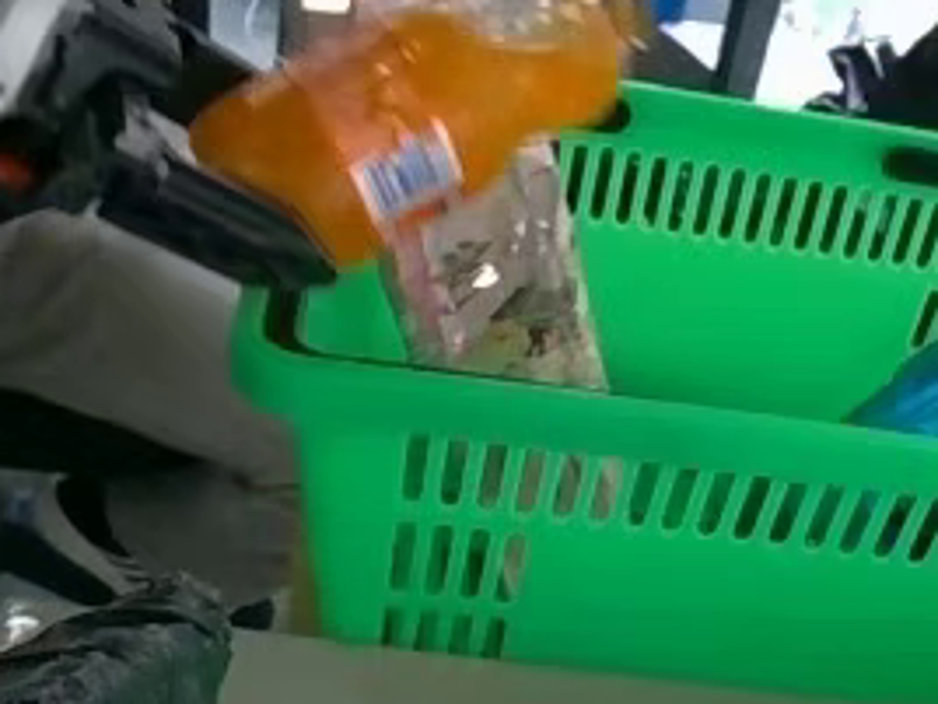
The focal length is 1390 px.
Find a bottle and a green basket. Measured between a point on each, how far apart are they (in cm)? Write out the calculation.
Bottle: at (386, 127), depth: about 38.8 cm
Green basket: at (687, 523), depth: about 43.7 cm
Difference in the image plane: about 14.2 cm
Depth difference = 43.7 - 38.8 = 4.9 cm
Total distance = sqrt(difference in the image plane^2 + depth difference^2) = sqrt(14.2^2 + 4.9^2) = 15.0 cm
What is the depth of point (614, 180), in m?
0.616
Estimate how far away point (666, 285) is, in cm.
64.3
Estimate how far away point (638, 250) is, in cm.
63.2
